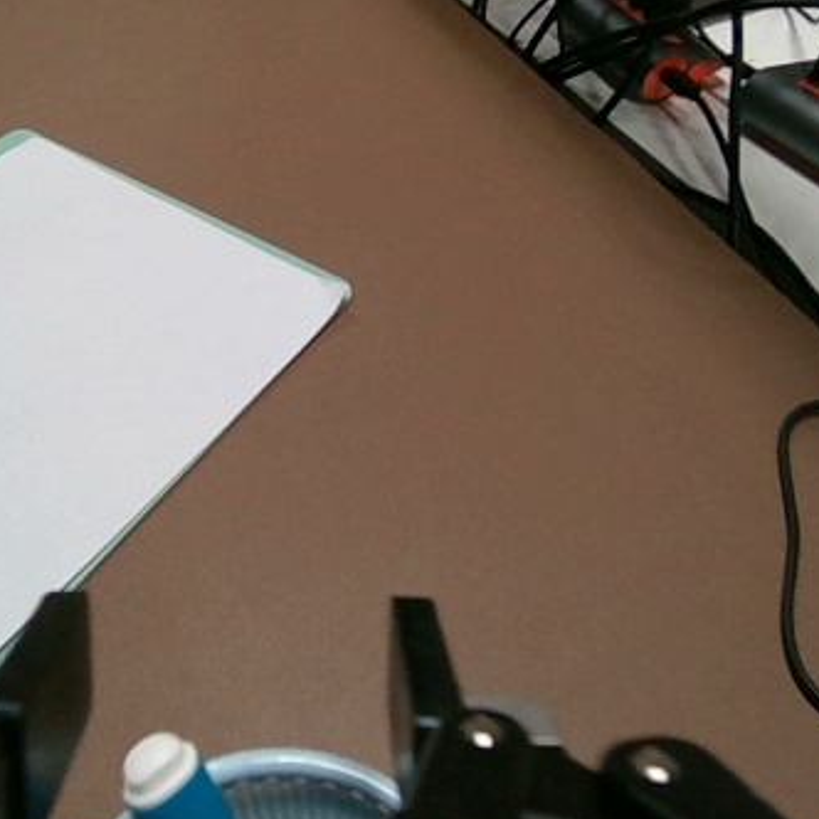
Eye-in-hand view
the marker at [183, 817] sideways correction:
left 10 mm
